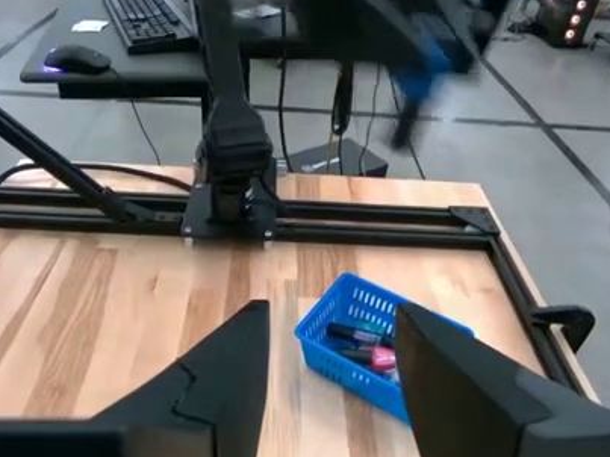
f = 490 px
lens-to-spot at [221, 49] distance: 57.4 cm
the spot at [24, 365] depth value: 48.3 cm
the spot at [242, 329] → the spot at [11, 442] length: 5.6 cm
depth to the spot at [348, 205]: 72.7 cm
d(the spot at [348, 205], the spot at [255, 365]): 65.1 cm
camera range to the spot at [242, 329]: 8.8 cm
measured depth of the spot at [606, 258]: 214.3 cm
